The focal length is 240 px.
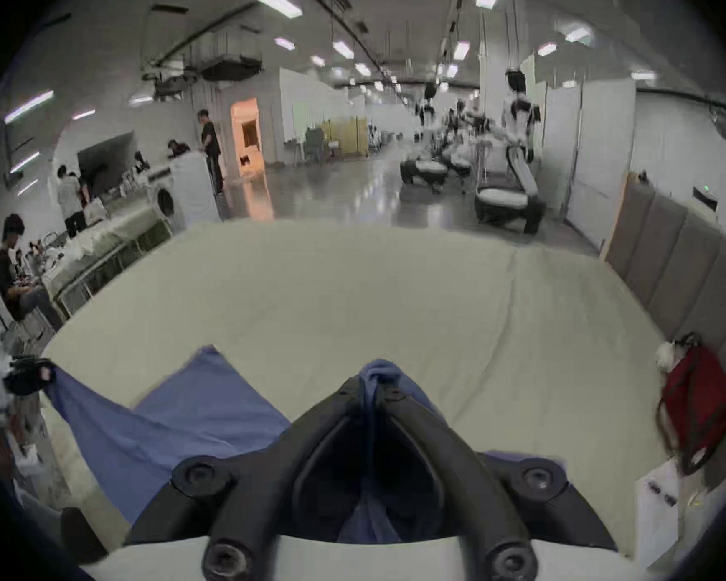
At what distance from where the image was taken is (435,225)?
7.029ft

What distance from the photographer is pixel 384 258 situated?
662 mm

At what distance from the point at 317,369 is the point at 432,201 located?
9.385ft

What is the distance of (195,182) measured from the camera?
210.9 cm

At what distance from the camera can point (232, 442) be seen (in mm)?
259

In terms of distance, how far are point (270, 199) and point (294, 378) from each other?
11.914 feet

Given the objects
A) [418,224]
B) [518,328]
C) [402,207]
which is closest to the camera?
[518,328]

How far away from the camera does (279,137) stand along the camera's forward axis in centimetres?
568.5

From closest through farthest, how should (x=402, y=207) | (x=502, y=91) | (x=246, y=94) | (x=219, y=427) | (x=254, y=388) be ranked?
(x=219, y=427), (x=254, y=388), (x=402, y=207), (x=502, y=91), (x=246, y=94)

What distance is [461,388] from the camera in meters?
0.33

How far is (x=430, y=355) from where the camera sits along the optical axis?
0.39 meters

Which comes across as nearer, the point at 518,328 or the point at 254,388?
the point at 254,388

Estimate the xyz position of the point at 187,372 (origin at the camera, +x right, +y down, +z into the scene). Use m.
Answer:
(-0.327, 0.154, 0.347)

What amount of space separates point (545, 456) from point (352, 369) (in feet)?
1.09

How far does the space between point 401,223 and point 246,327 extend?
1971 mm

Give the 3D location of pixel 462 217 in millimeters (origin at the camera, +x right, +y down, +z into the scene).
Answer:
(1051, -770, 2292)

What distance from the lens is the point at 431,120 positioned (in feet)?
8.83

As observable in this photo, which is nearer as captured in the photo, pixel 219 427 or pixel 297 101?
pixel 219 427

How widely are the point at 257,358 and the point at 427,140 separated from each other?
3.63 metres

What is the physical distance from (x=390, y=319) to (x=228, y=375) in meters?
0.32

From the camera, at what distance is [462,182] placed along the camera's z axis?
141.90 inches

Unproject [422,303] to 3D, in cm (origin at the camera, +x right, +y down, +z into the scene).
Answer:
(12.9, 2.9, 49.8)

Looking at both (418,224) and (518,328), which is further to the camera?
(418,224)
